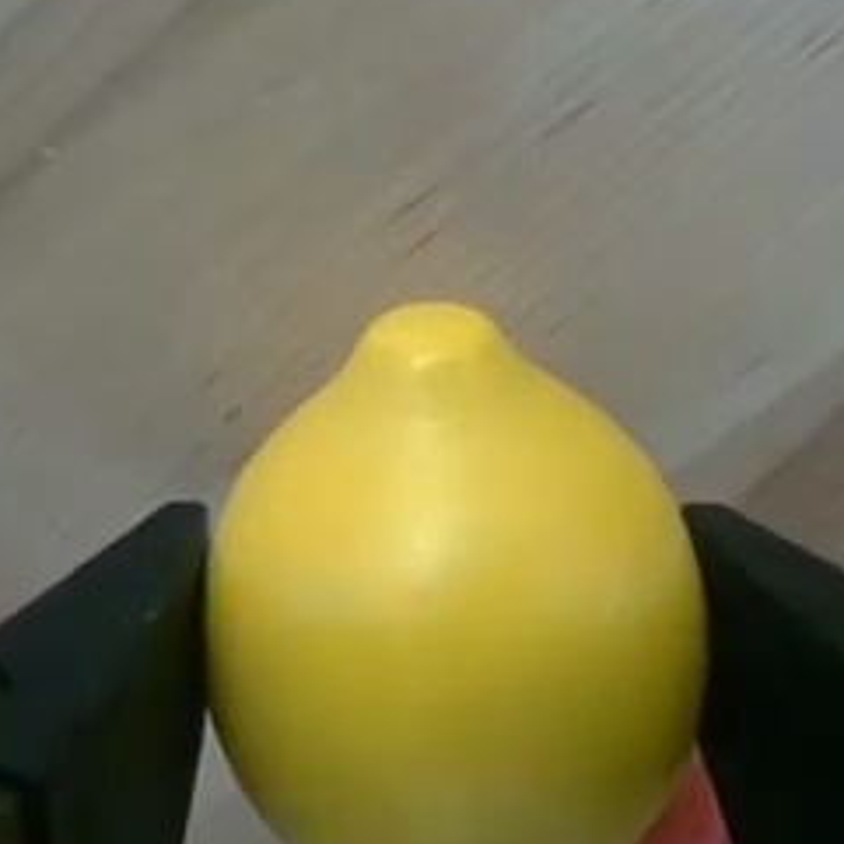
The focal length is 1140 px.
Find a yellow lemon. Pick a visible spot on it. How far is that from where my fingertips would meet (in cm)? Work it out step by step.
Where the fingertips would meet: pixel (468, 566), depth ≈ 11.0 cm
Yellow lemon: pixel (453, 618), depth ≈ 8.3 cm
Forward = object depth − fingertip depth = 8.3 − 11.0 = -2.7 cm
Right of the fingertips ≈ -0.3 cm
Down from the fingertips ≈ -0.1 cm
Total distance = √(forward² + right² + down²) = √((-2.7)² + (-0.3)² + (-0.1)²) = 2.7 cm
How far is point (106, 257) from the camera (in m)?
0.11
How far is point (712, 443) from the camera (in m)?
0.12
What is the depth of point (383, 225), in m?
0.11
